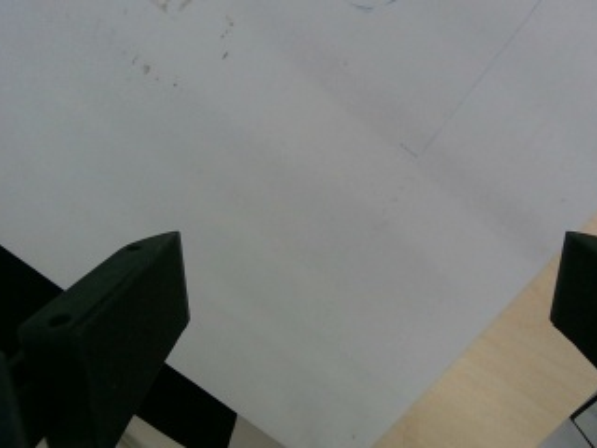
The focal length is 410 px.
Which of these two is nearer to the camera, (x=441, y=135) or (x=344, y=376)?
(x=441, y=135)

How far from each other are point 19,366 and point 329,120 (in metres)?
0.274

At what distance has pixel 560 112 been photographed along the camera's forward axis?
28.4 cm

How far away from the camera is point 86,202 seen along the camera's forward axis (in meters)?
0.348

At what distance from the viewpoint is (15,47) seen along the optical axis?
1.092ft

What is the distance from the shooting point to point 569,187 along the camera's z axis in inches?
11.50

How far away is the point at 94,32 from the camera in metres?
0.322

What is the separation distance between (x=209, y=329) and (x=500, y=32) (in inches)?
12.82

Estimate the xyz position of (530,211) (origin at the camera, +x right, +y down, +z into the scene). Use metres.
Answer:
(0.180, -0.009, 0.299)

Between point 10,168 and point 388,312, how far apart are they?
334mm

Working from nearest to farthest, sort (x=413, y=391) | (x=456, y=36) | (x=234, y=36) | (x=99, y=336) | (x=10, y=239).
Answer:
(x=99, y=336), (x=456, y=36), (x=234, y=36), (x=413, y=391), (x=10, y=239)

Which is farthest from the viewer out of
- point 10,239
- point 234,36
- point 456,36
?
point 10,239

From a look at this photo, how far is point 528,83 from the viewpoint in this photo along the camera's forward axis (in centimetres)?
28.3

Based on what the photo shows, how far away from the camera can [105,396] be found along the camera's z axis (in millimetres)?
65

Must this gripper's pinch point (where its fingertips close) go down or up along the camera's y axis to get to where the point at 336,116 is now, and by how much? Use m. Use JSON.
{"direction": "up", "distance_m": 0.088}

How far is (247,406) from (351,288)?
0.143m

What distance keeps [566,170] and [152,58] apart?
0.327 meters

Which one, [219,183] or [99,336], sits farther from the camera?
[219,183]

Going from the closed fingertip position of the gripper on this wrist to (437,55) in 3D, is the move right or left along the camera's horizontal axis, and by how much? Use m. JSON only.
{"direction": "right", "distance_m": 0.084}

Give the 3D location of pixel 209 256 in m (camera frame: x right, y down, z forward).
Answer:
(-0.072, 0.027, 0.341)

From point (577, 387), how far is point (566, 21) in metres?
0.299

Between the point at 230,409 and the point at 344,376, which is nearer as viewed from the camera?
the point at 344,376

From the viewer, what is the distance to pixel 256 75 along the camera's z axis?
0.310 meters

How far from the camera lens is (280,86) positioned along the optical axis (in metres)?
0.309

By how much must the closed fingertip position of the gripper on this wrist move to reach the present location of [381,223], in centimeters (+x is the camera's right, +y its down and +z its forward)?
(4.8, -0.7, 20.5)

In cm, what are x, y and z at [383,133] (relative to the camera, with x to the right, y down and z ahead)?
(6.5, -6.9, 30.4)

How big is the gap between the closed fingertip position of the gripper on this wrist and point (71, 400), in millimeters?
73
